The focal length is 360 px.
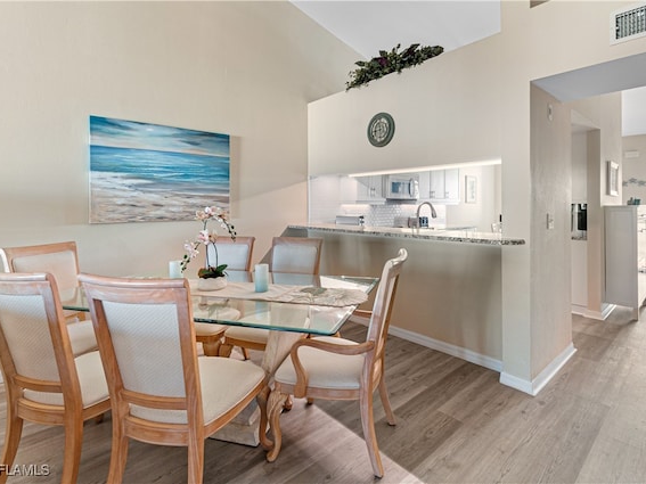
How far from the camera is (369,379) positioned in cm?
173

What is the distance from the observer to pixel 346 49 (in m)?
5.04

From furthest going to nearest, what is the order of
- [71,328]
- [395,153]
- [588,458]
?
[395,153]
[71,328]
[588,458]

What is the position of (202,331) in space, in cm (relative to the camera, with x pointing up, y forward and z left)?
(-58, 237, 77)

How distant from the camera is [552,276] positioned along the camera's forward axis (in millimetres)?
2747

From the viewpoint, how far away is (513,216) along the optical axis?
2546 mm

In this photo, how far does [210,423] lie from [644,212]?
18.0 feet

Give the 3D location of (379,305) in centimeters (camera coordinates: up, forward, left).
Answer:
(-30, 170, -27)

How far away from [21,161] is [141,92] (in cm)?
109

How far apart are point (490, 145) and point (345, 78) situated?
2.97 metres

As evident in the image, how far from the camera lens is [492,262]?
2813mm

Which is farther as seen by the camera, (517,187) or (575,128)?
(575,128)

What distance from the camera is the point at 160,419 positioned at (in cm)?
142

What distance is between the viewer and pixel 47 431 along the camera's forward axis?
2.16m

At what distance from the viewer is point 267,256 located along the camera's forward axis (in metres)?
4.23

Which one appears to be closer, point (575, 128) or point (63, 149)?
point (63, 149)

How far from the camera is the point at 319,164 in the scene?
4395 mm

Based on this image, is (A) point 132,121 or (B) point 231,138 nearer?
(A) point 132,121

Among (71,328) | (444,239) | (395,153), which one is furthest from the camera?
(395,153)

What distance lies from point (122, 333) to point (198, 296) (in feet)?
2.86

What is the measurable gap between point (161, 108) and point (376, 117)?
6.65ft

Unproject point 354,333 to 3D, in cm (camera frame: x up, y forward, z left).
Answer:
(-94, 372, -33)

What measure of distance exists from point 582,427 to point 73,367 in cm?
263
